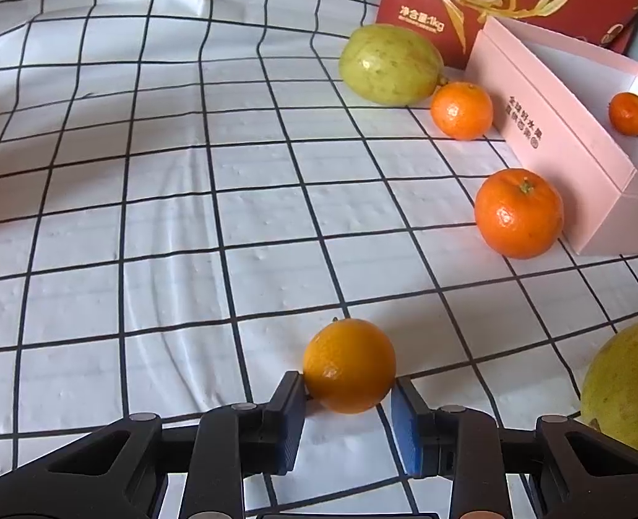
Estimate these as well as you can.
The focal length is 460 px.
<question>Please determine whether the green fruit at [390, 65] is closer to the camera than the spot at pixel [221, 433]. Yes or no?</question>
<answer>No.</answer>
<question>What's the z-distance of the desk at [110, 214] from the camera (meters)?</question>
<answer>0.215m.</answer>
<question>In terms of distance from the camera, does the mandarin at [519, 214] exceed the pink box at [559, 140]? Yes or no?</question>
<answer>No.</answer>
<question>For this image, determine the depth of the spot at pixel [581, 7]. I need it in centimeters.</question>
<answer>31.3cm.</answer>
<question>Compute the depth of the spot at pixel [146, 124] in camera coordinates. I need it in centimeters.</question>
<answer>26.7cm.</answer>
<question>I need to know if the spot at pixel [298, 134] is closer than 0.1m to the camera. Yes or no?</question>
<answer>No.</answer>
